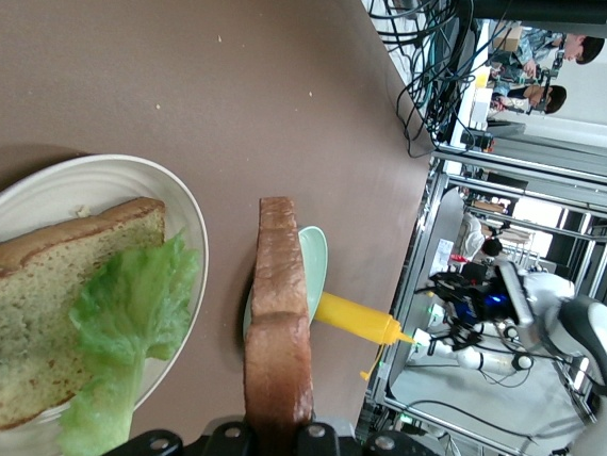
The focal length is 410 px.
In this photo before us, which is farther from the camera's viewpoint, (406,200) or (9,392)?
(406,200)

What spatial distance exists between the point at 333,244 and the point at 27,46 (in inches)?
21.39

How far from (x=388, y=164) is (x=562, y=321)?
45.9 cm

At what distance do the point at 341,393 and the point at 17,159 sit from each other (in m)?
1.030

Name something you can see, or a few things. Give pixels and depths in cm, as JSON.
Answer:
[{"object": "bottom bread slice", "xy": [42, 303], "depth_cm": 22.2}]

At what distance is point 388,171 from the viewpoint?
904mm

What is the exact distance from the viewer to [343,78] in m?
0.558

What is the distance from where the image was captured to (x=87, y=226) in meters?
0.241

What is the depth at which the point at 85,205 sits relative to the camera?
246mm

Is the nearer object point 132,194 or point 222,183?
point 132,194

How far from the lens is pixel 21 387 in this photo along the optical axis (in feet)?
0.733

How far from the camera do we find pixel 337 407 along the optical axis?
1095mm

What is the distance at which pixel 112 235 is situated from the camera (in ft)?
0.838

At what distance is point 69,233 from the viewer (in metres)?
0.230

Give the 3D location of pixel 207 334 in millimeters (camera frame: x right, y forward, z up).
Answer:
(-99, 421, -109)

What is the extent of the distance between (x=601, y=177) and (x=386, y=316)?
37.44 inches

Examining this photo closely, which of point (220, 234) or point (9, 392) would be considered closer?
point (9, 392)

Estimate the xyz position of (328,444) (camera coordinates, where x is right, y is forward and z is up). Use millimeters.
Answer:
(7, 107, -58)
